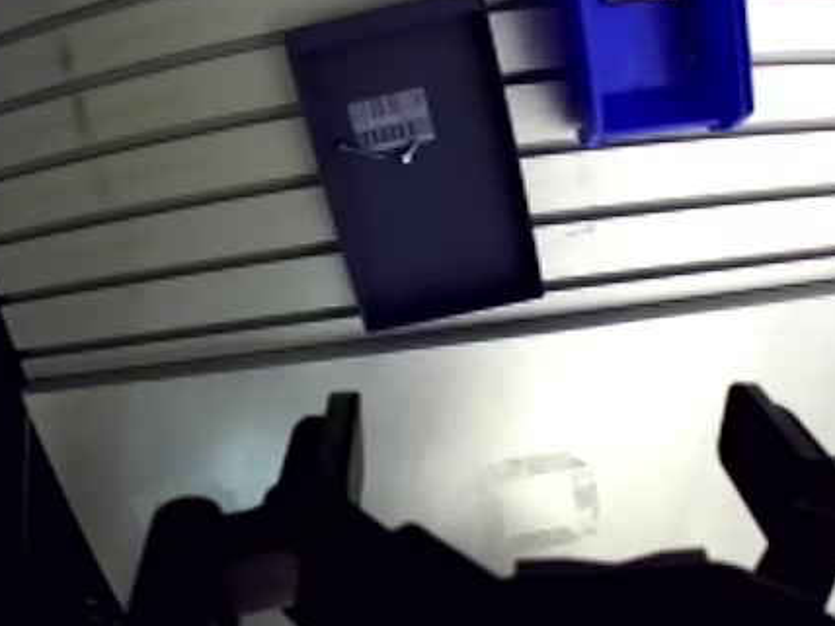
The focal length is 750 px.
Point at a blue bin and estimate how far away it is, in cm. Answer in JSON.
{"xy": [658, 119], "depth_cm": 44.8}
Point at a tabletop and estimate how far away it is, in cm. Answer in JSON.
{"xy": [666, 375], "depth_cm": 54.8}
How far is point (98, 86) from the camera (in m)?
0.47
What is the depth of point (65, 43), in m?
0.46
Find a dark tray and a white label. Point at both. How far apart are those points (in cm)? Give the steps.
Dark tray: pixel (439, 238), depth ~ 51.2 cm
White label: pixel (387, 110), depth ~ 47.5 cm
Offset in the image plane ~ 8.8 cm
Depth offset = 51.2 - 47.5 = 3.7 cm
Straight-line distance = sqrt(offset in the image plane**2 + depth offset**2) = sqrt(8.8**2 + 3.7**2) = 9.5 cm
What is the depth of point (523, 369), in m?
0.55
